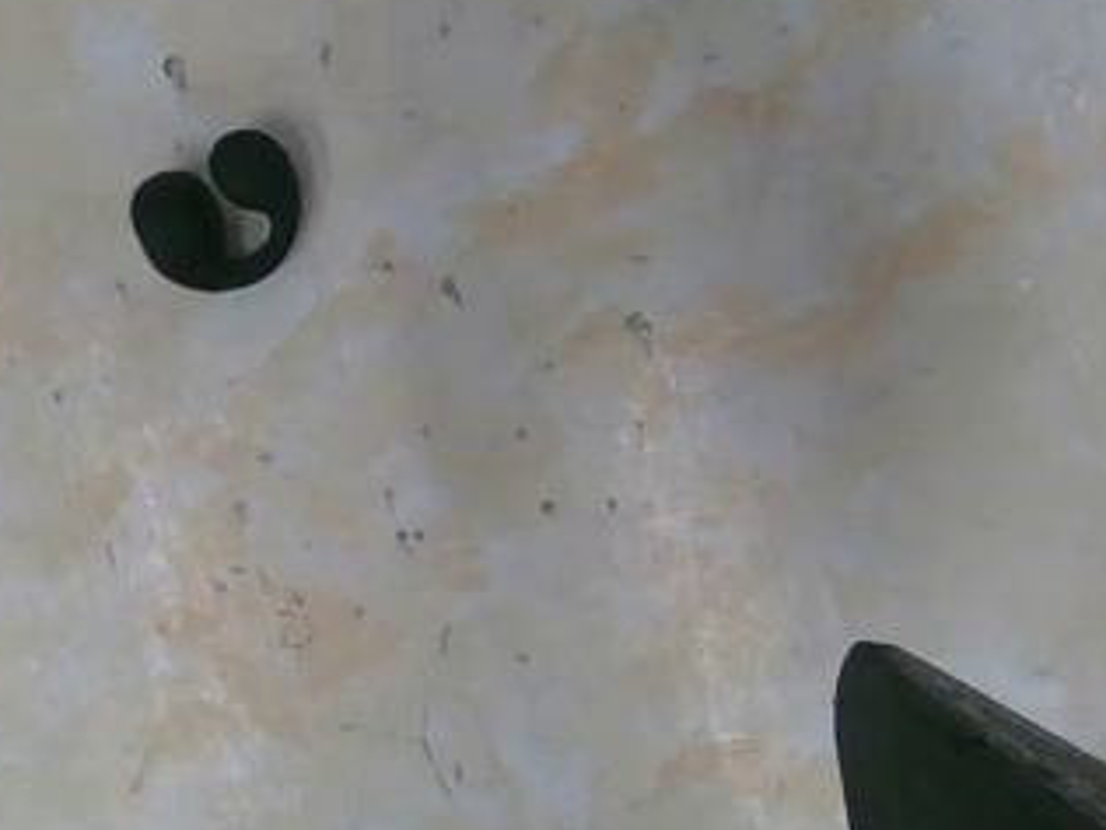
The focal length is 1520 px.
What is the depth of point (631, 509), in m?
0.236
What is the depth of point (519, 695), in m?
0.249
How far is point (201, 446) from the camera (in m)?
0.256
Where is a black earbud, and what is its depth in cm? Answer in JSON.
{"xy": [180, 222], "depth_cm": 23.5}
